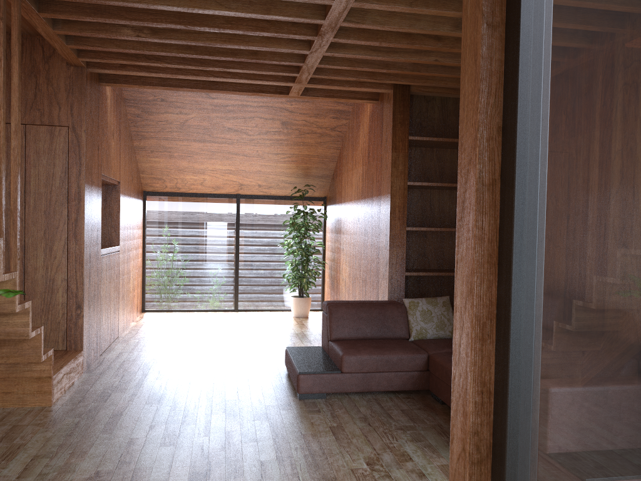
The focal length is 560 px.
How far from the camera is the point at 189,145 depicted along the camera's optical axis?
6398mm

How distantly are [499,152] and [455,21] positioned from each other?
2.34 metres

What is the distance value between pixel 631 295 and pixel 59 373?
3.61 metres

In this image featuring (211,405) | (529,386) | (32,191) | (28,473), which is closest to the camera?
(529,386)

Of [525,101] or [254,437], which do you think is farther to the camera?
[254,437]

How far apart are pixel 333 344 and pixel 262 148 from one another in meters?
3.24

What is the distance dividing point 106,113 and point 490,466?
15.0 feet

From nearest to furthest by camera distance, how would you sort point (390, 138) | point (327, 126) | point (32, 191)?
point (32, 191) < point (390, 138) < point (327, 126)

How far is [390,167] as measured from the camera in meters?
4.62

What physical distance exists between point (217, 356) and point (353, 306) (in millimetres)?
1391

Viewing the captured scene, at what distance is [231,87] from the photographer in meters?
4.77

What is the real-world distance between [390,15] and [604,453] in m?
2.79

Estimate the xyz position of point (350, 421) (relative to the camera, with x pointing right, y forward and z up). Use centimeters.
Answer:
(12, 329, -105)

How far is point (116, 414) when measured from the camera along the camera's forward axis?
3307mm

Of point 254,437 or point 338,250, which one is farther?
point 338,250

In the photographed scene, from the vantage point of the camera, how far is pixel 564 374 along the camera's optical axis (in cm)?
100

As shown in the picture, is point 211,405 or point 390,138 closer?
point 211,405

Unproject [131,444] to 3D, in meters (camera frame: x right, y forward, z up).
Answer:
(-1.03, 2.87, -1.04)

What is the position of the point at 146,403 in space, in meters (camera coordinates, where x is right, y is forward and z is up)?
(-1.17, 3.53, -1.02)

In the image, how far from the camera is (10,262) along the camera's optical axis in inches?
115

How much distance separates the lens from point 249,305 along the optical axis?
742 centimetres

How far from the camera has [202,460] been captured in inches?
106

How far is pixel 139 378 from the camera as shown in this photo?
4.09 m
